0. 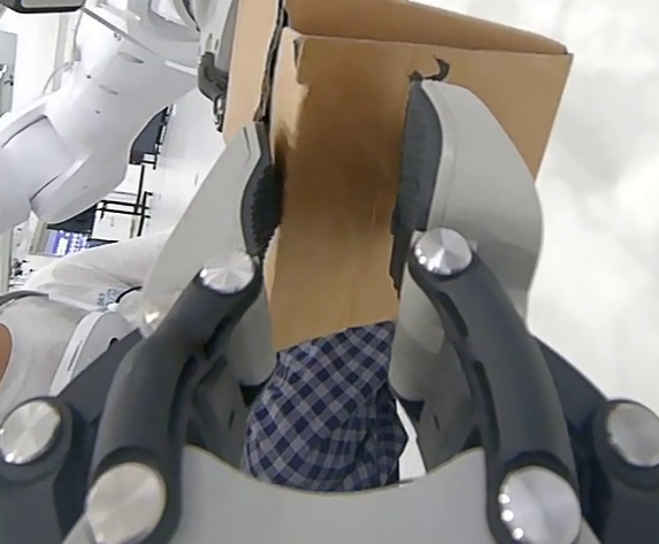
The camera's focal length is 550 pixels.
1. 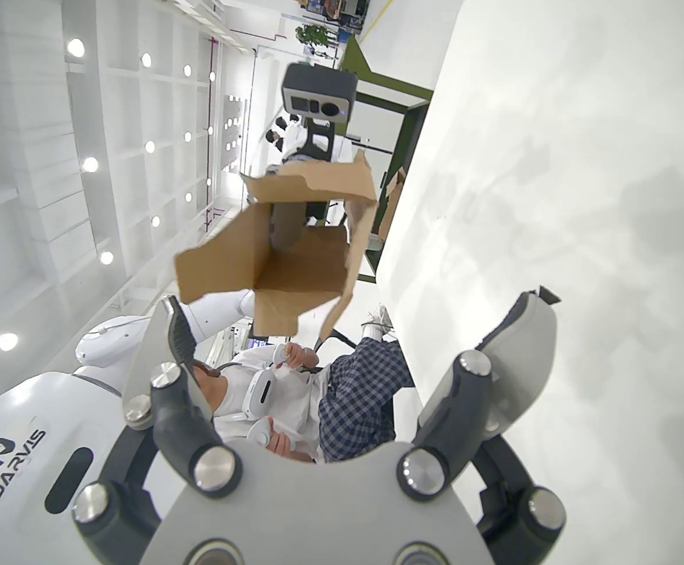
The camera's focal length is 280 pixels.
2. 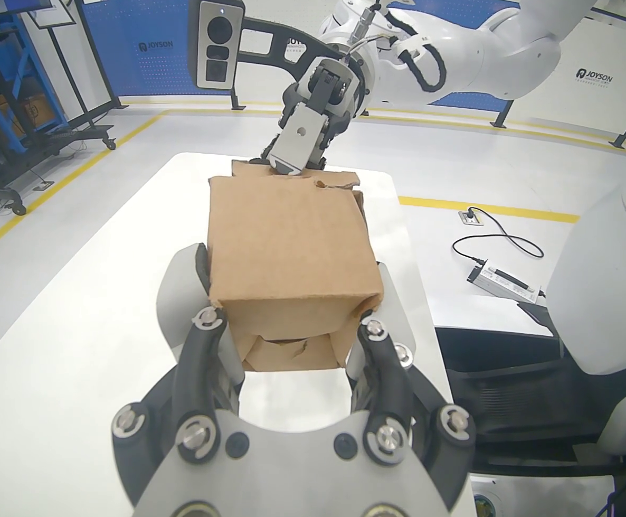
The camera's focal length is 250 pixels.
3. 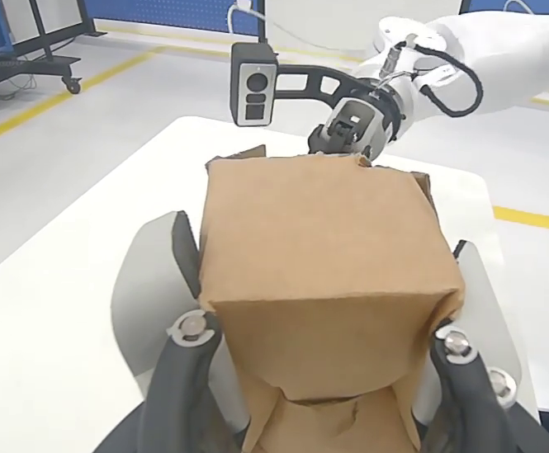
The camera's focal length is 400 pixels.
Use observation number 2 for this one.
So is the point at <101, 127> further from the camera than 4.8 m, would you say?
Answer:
no
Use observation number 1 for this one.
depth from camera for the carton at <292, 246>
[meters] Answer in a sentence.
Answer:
The range from the camera to the carton at <292, 246> is 0.25 m.
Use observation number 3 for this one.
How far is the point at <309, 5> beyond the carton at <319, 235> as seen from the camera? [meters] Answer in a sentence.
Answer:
The offset in depth of the point at <309, 5> relative to the carton at <319, 235> is 2.81 m.
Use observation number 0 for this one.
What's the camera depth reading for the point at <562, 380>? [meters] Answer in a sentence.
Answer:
The camera is separated from the point at <562, 380> by 0.08 m.
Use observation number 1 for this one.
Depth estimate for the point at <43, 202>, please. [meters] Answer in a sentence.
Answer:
The distance from the camera to the point at <43, 202> is 3.22 m.
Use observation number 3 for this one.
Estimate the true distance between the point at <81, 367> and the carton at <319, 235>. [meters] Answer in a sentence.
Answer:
The straight-line distance between the point at <81, 367> and the carton at <319, 235> is 0.35 m.
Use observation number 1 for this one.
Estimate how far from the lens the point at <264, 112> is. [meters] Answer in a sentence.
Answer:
From the lens, the point at <264, 112> is about 6.02 m away.
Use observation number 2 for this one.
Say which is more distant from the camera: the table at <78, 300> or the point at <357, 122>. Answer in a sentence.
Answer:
Of the table at <78, 300> and the point at <357, 122>, the more remote from the camera is the point at <357, 122>.
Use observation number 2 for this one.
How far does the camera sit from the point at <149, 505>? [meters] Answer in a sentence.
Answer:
The distance from the camera to the point at <149, 505> comes out to 0.04 m.
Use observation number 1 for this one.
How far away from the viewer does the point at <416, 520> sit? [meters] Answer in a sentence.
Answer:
Along the camera's viewing axis, the point at <416, 520> is 0.05 m out.
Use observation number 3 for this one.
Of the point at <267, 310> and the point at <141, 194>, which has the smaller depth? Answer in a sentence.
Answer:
For the point at <267, 310> versus the point at <141, 194>, closer to the camera is the point at <267, 310>.
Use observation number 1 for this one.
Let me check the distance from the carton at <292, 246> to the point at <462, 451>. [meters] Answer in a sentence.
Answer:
The Euclidean distance from the carton at <292, 246> to the point at <462, 451> measures 0.21 m.
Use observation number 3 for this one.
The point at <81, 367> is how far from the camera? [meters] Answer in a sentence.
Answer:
The point at <81, 367> appears at a camera distance of 0.38 m.
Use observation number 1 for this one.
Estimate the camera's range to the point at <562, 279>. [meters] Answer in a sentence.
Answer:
The point at <562, 279> is at a depth of 0.24 m.
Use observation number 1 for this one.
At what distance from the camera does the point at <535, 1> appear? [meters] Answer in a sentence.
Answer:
The point at <535, 1> lies at roughly 0.29 m from the camera.
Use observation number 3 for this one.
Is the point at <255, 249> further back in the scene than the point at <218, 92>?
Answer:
no
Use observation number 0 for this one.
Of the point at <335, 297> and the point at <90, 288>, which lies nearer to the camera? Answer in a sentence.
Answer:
Out of the point at <335, 297> and the point at <90, 288>, closest to the camera is the point at <335, 297>.
